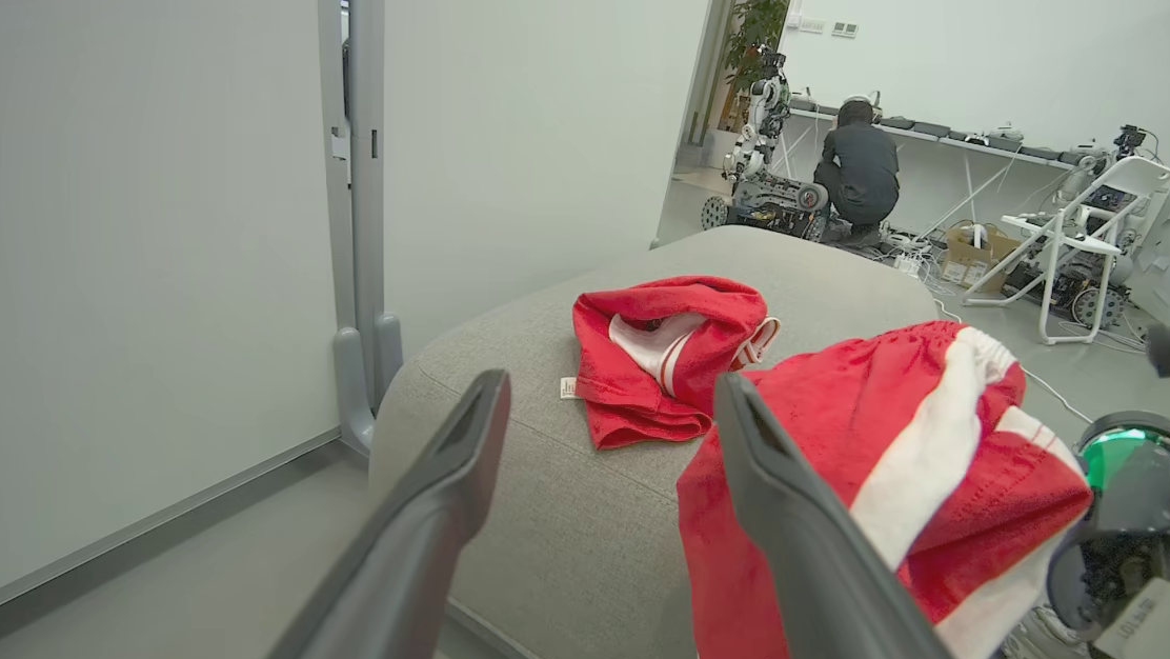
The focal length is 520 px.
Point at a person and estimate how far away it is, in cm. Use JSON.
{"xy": [853, 158], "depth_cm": 262.5}
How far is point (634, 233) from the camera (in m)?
1.39
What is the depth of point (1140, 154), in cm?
243.0
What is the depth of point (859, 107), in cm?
299.4
